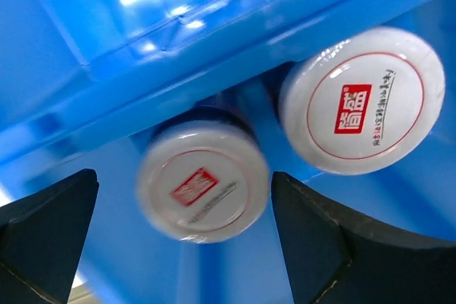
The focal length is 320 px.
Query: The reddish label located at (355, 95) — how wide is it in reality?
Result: ~0.4 inches.
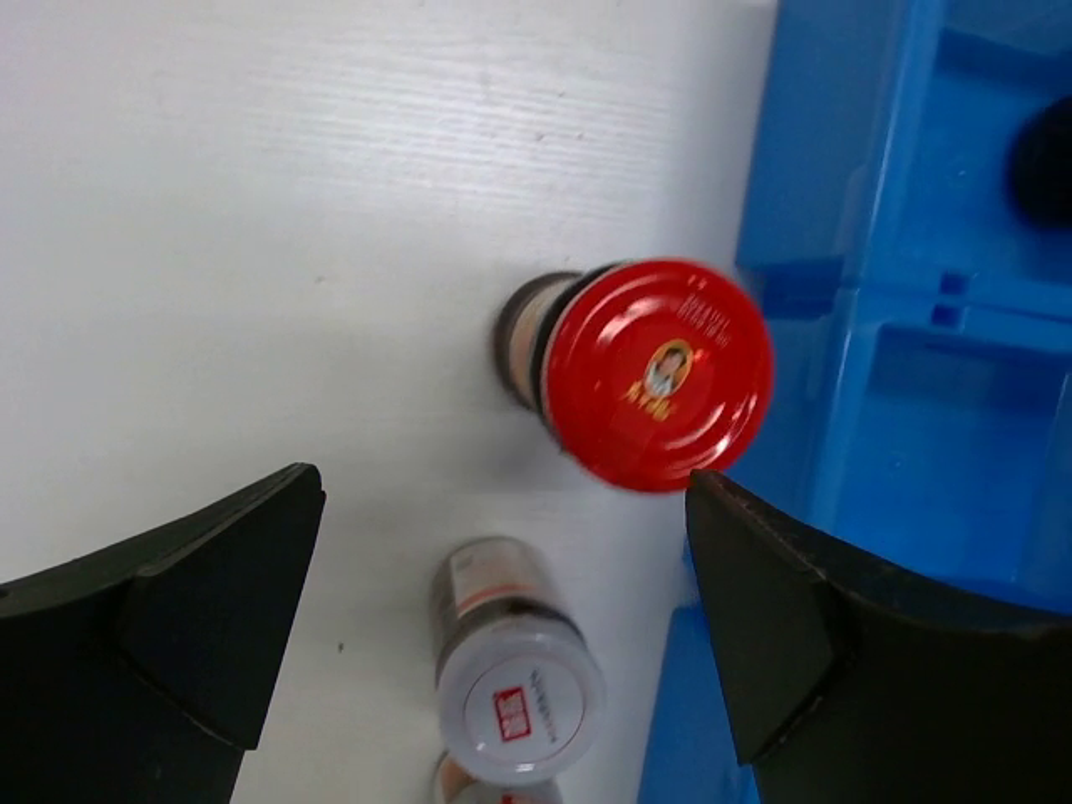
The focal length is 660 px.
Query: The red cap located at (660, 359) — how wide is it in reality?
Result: ~2.5 inches.
